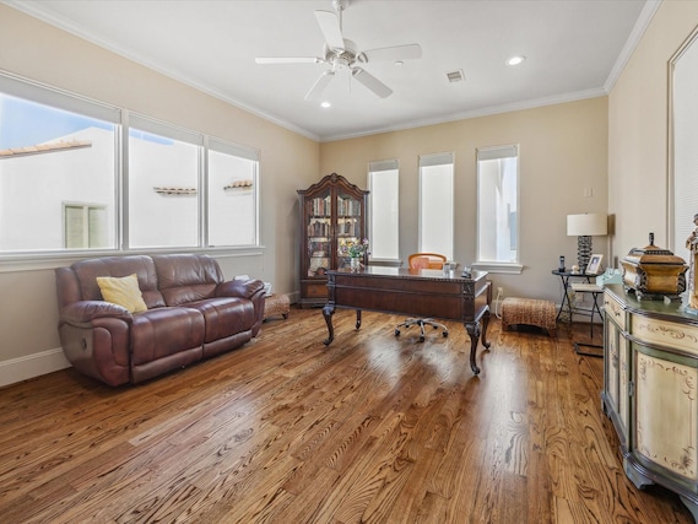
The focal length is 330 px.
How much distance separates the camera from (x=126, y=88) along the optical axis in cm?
346

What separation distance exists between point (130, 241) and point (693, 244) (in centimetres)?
445

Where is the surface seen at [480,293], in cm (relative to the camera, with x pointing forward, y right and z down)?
(291, 117, 28)

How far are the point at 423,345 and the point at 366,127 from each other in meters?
3.91

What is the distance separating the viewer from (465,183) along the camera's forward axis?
5.08m

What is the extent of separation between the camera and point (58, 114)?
3038mm

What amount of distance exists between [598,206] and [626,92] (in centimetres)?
141

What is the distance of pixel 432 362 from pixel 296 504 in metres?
1.95

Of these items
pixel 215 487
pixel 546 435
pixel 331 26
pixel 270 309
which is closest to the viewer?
pixel 215 487

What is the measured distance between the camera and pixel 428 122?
17.4 feet

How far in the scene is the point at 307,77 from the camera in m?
3.97

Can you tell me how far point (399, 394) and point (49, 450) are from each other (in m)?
2.15

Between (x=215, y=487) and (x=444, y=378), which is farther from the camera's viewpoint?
(x=444, y=378)

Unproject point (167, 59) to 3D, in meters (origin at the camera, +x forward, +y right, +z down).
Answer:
(3.60, -1.97, -2.20)

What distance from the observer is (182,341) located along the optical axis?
287cm

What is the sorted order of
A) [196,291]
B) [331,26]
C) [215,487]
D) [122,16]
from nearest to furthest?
[215,487], [331,26], [122,16], [196,291]

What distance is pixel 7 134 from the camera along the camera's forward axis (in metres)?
2.76

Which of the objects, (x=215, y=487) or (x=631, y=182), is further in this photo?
(x=631, y=182)

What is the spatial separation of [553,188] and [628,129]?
4.00ft

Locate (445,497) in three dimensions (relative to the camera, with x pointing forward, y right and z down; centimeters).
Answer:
(149, 44, 107)

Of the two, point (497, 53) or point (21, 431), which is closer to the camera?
point (21, 431)

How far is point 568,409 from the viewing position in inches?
87.8

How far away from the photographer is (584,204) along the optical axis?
4.35m
